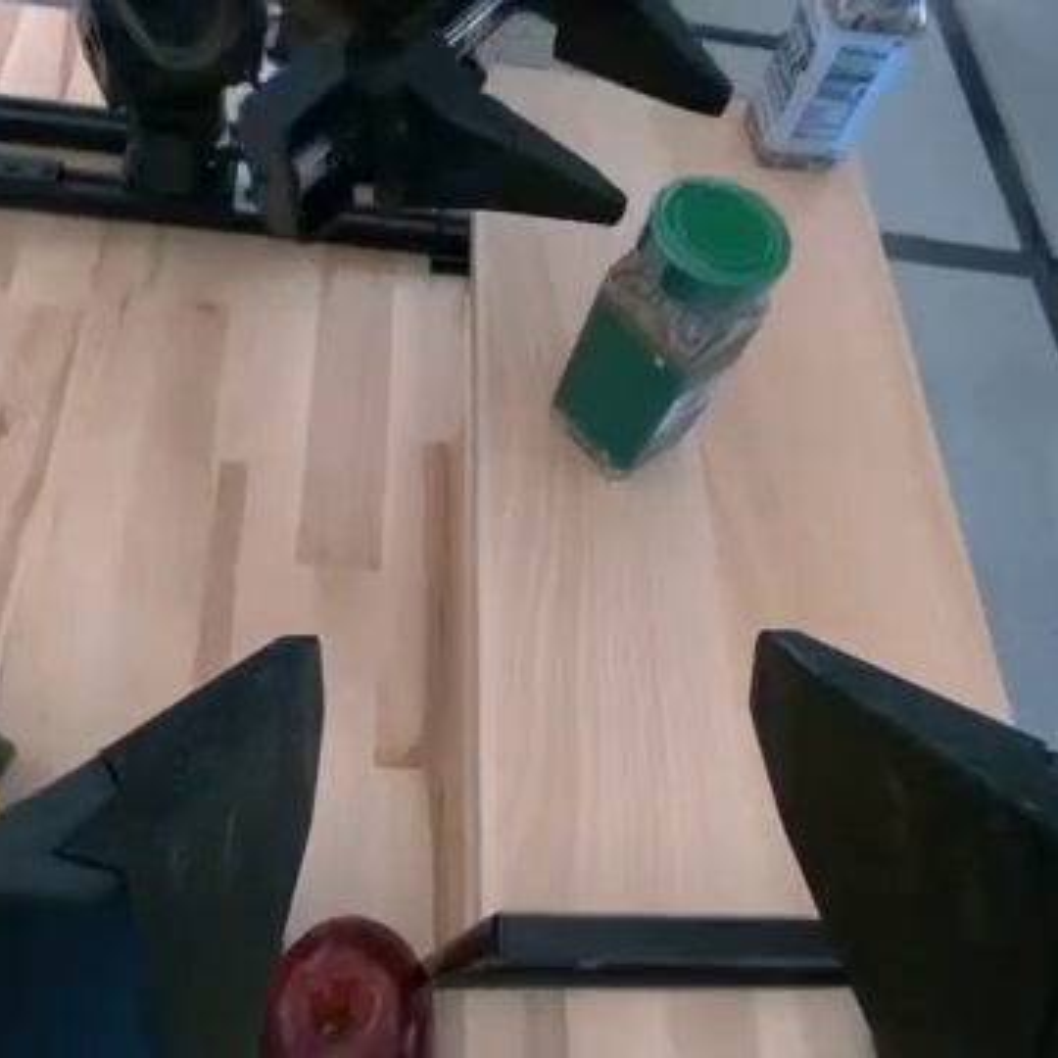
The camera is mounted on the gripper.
Question: need width of the green-lidded oregano jar at (680, 304)
(Unit: centimeters)
Answer: 5 cm

Question: What is the longest measurement of the green-lidded oregano jar at (680, 304) in centimeters?
Answer: 11 cm

